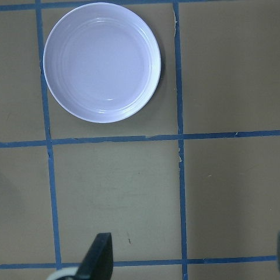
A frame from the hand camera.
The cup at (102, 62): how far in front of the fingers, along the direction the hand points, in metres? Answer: Still 0.34 metres.
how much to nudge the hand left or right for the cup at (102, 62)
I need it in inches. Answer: Close to 5 inches to the left.
